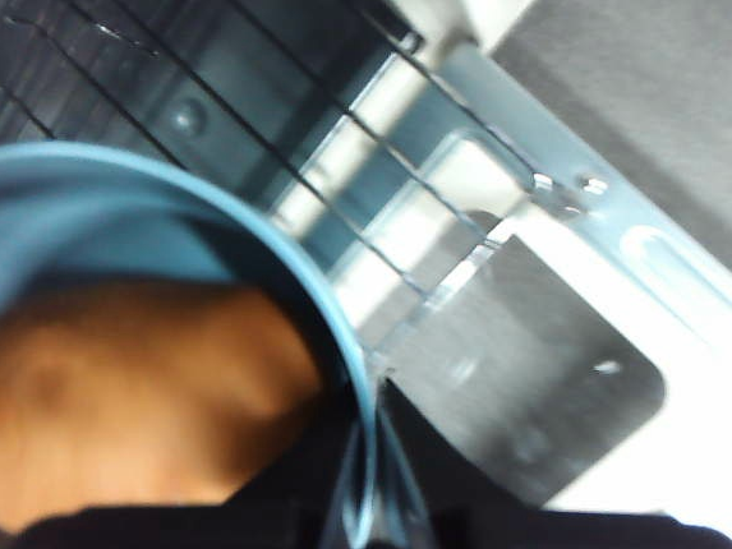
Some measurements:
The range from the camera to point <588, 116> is 8.3 inches.
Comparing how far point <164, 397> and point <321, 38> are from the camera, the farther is point <321, 38>.
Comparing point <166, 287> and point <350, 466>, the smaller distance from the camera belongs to point <350, 466>.
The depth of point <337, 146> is 7.7 inches.
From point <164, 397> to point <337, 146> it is 4.3 inches.
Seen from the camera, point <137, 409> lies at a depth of 4.5 inches.
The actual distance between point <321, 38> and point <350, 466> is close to 5.8 inches.
